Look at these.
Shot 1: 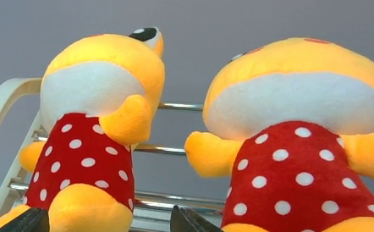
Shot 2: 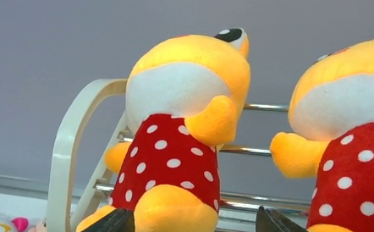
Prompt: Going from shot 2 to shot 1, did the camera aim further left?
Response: no

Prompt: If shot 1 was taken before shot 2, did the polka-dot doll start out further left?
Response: yes

